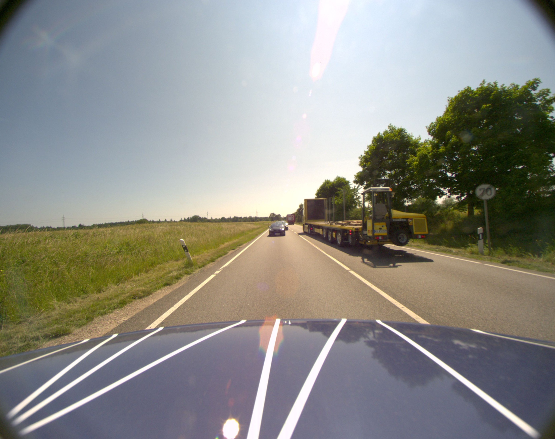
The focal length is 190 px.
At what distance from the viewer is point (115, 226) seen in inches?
1179

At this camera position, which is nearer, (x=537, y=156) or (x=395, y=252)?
(x=395, y=252)

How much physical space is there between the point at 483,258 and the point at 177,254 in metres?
12.6

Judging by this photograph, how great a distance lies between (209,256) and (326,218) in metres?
13.6

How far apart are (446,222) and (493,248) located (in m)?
6.20

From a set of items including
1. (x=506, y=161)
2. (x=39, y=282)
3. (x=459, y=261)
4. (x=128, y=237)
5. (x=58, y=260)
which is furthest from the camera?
(x=506, y=161)

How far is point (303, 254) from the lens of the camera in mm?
9358

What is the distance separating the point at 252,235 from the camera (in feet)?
72.4

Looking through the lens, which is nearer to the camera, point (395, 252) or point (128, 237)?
point (395, 252)

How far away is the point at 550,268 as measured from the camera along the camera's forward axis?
6.46 meters

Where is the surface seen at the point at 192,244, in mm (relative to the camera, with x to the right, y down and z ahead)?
(-5304, 1409, 12019)

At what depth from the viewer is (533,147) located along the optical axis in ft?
34.8

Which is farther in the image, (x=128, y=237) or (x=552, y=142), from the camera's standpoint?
(x=552, y=142)

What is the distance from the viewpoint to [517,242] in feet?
30.0

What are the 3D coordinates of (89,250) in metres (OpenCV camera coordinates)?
(-7.69, 1.15, 7.91)

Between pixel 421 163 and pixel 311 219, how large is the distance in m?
10.2

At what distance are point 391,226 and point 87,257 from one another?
10460 millimetres

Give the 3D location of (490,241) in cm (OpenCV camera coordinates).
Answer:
(1023, 97, 940)

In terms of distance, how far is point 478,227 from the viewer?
11049mm

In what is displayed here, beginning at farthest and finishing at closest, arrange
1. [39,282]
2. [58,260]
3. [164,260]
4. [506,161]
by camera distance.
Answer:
[506,161] > [164,260] > [58,260] > [39,282]

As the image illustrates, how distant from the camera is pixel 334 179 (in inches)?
1723

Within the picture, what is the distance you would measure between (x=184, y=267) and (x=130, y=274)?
170 cm

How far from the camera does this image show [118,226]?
28.2 metres
